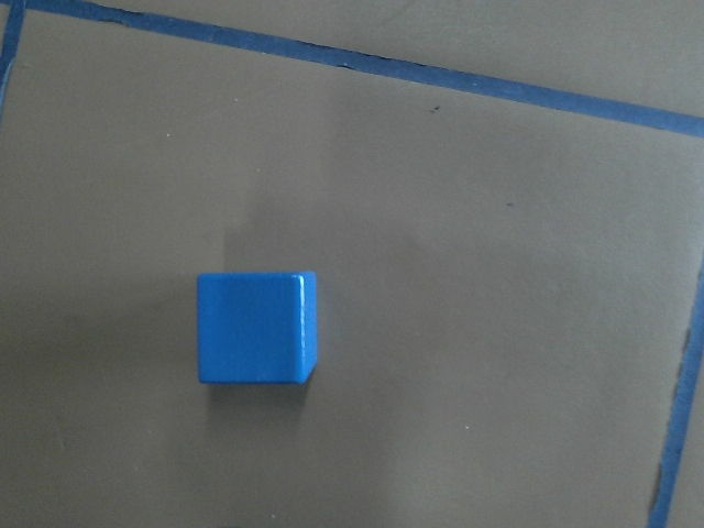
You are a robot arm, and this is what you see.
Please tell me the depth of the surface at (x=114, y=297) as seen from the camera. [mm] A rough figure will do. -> approx. 288 mm
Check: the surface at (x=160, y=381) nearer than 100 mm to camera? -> no
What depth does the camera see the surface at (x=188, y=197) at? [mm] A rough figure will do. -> approx. 285 mm
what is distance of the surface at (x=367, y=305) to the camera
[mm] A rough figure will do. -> approx. 280 mm
